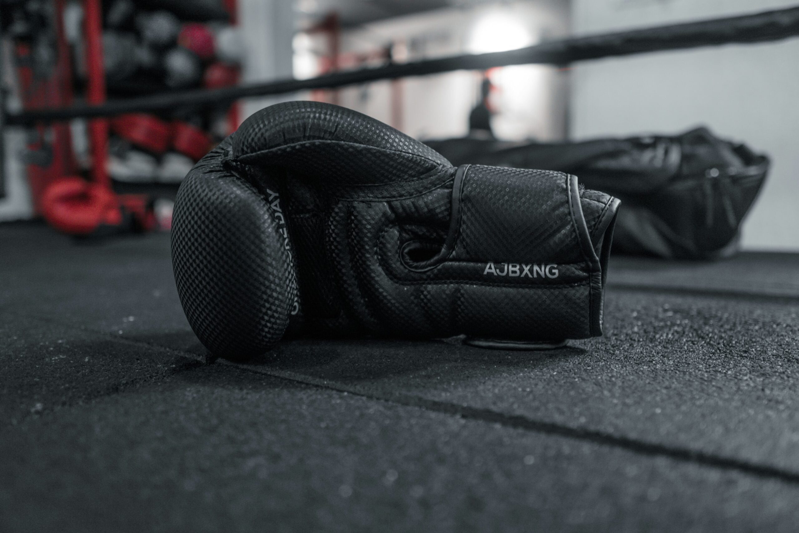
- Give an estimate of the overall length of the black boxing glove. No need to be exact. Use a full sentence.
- End to end, the black boxing glove spans about 11 inches.
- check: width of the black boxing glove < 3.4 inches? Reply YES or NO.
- NO.
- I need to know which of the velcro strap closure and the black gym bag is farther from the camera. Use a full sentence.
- Given the velcro strap closure and the black gym bag, the farther one from the lens is the black gym bag.
